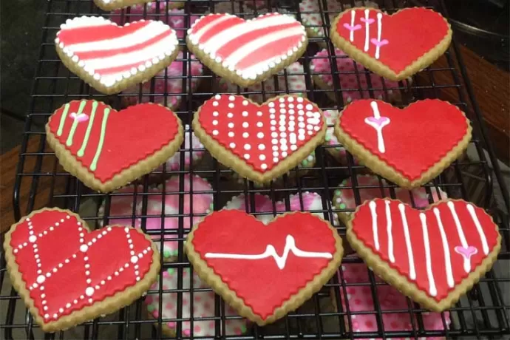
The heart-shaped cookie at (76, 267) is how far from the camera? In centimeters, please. 46.1
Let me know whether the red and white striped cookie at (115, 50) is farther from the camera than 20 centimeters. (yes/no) Yes
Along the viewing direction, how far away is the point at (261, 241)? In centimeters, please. 47.3
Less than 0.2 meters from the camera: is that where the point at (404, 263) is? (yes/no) No
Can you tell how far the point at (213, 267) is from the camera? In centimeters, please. 46.3
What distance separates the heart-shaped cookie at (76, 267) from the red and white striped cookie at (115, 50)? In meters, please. 0.167
